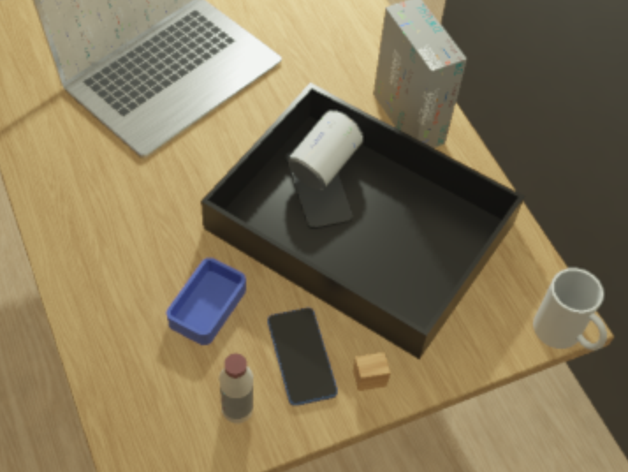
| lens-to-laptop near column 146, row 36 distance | 1.75 meters |
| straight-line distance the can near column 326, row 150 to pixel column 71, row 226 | 0.42 meters |
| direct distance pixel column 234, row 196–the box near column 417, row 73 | 0.35 meters |
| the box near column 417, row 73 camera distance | 1.52 meters |
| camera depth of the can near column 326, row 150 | 1.52 meters |
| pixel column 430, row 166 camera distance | 1.58 meters |
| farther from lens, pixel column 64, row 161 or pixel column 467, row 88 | Pixel column 467, row 88 |
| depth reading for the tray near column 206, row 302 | 1.46 meters |
